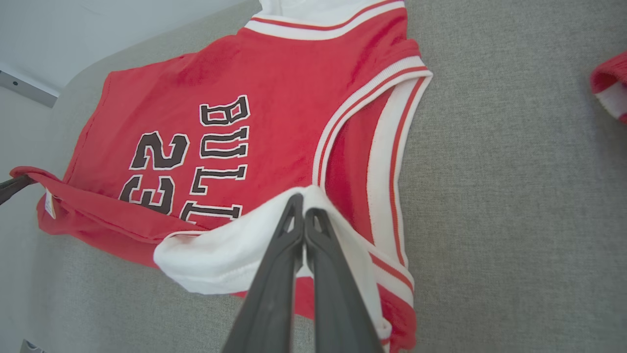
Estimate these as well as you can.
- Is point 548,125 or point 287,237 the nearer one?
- Point 287,237.
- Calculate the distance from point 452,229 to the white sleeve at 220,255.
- 0.134 m.
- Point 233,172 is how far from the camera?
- 0.198 m.
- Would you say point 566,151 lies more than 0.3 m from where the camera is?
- No.
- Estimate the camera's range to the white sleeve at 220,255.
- 0.137 m.
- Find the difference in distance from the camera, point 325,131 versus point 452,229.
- 0.040 m.
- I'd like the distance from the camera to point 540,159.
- 0.132 m.
